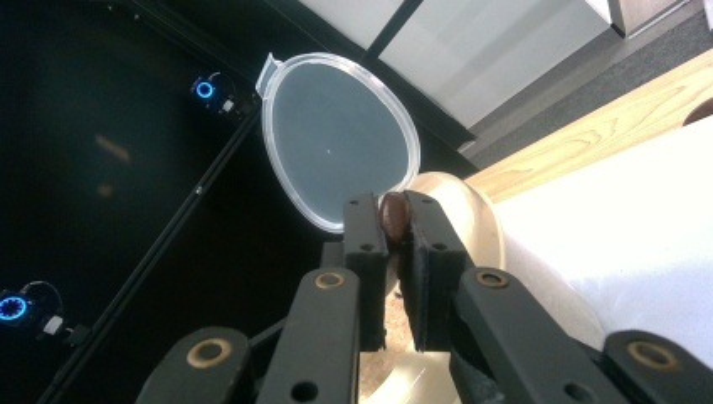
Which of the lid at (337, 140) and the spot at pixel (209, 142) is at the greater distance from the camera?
It would be the spot at pixel (209, 142).
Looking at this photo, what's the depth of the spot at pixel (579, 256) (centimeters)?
Estimated at 30 cm.
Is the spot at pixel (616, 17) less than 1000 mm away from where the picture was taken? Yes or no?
no
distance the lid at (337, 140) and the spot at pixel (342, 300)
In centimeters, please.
Approximately 22 cm.
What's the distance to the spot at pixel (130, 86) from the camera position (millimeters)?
Estimated at 1291 mm.
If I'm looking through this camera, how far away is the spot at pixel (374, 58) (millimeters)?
Roughly 1249 mm.
